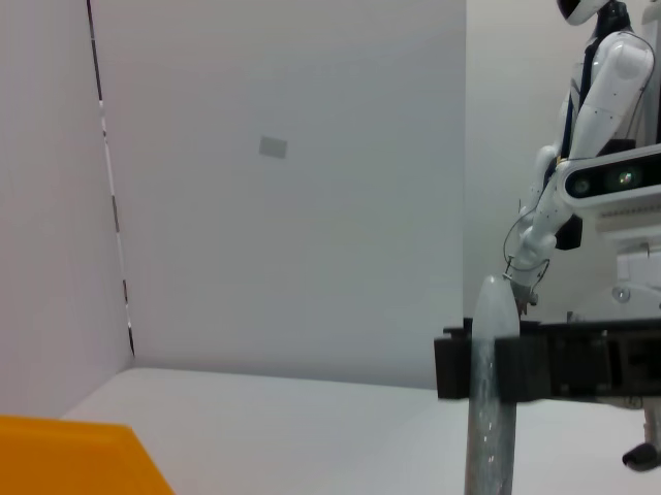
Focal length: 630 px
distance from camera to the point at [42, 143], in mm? 625 millimetres
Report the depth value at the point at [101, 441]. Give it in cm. 38.6 centimetres
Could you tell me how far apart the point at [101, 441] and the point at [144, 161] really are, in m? 0.403 metres
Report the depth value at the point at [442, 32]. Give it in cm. 62.1 centimetres
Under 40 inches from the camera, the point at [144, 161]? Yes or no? yes
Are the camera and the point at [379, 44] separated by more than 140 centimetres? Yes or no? no
